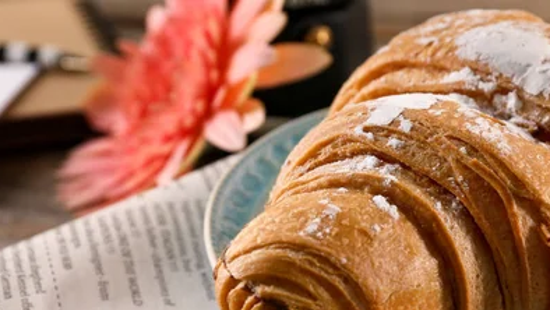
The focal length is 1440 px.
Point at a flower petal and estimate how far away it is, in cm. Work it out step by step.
Pixel: (293, 64)
Edges: (257, 78), (327, 52)
Size in pixels = sqrt((327 - 257)^2 + (78 - 52)^2) = 75 px
Real size ≈ 3.3 cm
Distance from the camera = focal length * real size / size in pixels = 1440 * 3.3 / 75 = 63.4 cm
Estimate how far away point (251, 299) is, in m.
0.453
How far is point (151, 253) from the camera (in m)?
0.562
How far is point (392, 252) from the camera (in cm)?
45.5
